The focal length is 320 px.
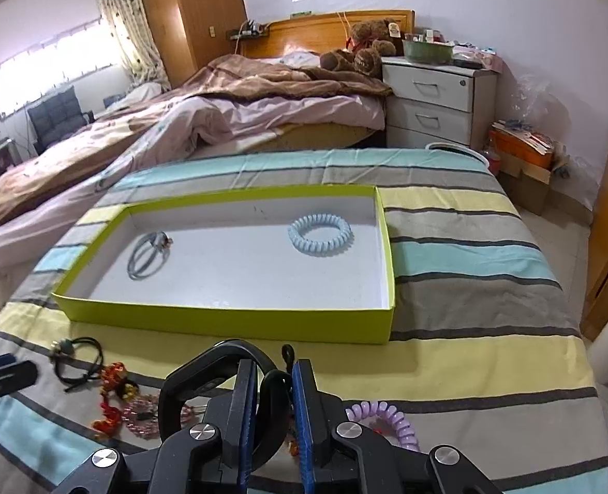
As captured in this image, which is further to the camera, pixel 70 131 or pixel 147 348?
pixel 70 131

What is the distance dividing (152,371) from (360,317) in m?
0.14

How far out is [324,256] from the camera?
26.5 centimetres

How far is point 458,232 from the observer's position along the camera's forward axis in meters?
0.28

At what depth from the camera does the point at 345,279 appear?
242mm

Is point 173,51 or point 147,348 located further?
point 173,51

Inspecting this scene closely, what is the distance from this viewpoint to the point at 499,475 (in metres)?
0.11

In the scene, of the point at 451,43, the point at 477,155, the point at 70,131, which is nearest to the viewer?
the point at 477,155

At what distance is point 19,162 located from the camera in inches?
66.11

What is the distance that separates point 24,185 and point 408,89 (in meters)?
1.49

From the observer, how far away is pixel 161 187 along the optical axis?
1.419 ft

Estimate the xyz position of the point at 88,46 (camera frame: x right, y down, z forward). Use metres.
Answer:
(-1.843, -1.939, 1.972)

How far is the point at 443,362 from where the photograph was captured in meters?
0.18

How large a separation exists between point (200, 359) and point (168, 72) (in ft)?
9.88

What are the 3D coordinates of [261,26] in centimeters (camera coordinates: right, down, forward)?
(-26.2, -166.4, 194.4)

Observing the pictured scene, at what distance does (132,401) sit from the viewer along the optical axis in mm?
163

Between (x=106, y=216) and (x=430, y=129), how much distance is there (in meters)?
1.20
